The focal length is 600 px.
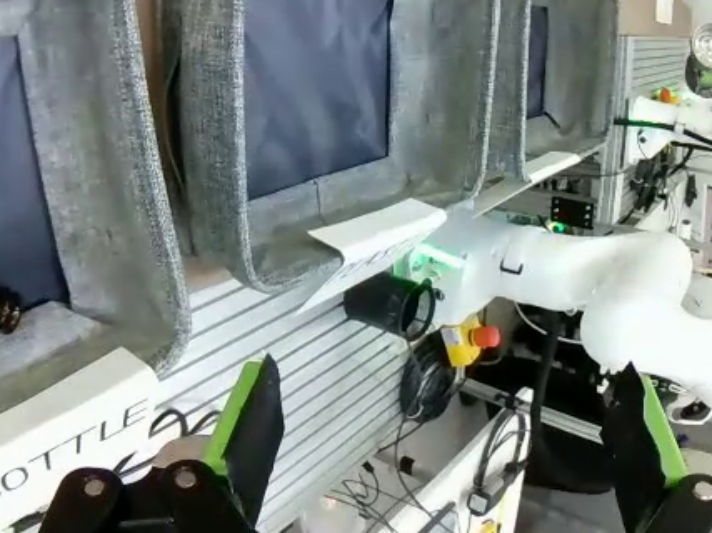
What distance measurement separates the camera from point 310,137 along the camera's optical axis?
49.2 centimetres

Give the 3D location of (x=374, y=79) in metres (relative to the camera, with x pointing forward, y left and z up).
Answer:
(0.533, -0.015, 0.170)

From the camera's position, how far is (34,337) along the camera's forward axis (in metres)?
0.335

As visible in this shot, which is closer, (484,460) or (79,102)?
(79,102)

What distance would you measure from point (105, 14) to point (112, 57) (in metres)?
0.023

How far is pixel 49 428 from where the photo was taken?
0.267 metres

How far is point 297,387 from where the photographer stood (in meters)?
0.805

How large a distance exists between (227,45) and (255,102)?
11.8 centimetres

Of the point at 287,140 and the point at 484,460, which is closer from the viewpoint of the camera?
the point at 287,140

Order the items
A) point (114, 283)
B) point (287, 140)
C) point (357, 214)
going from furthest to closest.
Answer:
1. point (357, 214)
2. point (287, 140)
3. point (114, 283)

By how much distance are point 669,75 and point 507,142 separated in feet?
6.189

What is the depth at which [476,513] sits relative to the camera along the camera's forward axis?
1119mm

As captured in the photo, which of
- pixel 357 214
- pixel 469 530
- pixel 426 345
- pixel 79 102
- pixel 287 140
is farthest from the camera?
pixel 469 530

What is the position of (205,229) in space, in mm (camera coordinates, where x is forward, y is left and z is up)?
(388, 99, 24)

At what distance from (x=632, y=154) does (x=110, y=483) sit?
1910 millimetres

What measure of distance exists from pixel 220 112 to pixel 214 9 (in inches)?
2.36

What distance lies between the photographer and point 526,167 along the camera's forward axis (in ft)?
2.120

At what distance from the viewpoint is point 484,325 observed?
1.055 metres

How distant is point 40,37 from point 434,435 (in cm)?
103.0

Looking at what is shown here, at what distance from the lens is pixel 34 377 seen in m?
0.323

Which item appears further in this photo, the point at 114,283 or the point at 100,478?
the point at 114,283

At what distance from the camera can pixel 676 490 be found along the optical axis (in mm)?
90

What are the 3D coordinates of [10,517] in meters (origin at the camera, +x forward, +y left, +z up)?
(0.284, 0.197, -0.143)
